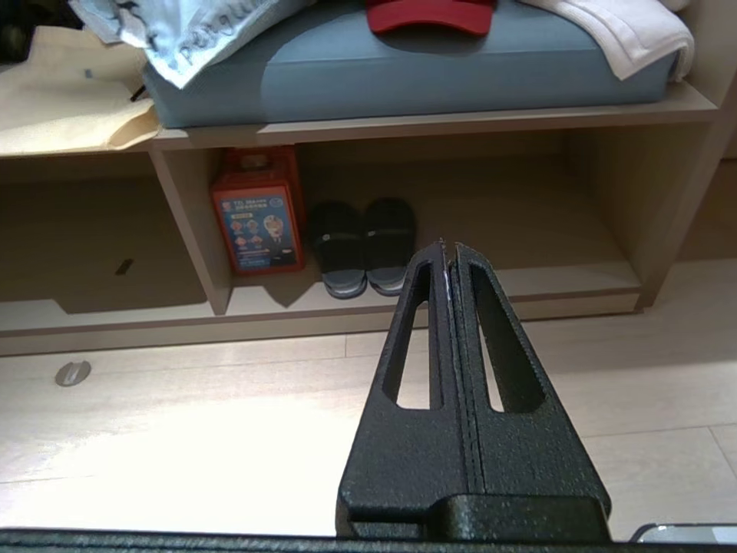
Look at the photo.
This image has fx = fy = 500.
(1) Please compute the straight-line distance between the surface at (619, 235) and the shoe shelf at (564, 280). In millimeters, please.
Solution: 169
(2) In the actual world, the surface at (441, 177) is how far from the surface at (296, 382)? In millimeters, please.
Solution: 614
(3) Depth of the shoe shelf at (564, 280) from the viewer? In millimeters, please.
Solution: 936
(4) does the surface at (441, 177) sit further than 2000 mm away from the lens
Write 1 for yes and 0 for no.
Solution: 0
(5) which one is more distant the surface at (442, 210) or the surface at (98, 150)
Solution: surface at (442, 210)
